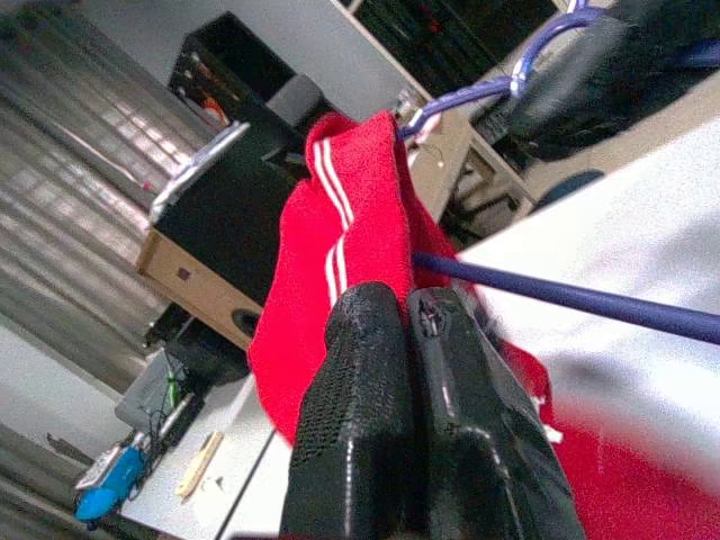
Input: How much distance lies between the surface at [332, 387] and the surface at [572, 197], point to point in millimetres?
Output: 467
Input: is the surface at [572, 197] more distant from the lens than the surface at [226, 314]
Output: Nope.
Input: how far is the surface at [226, 314] from the surface at [172, 219] in real life
(Unit: millimetres)
Output: 204
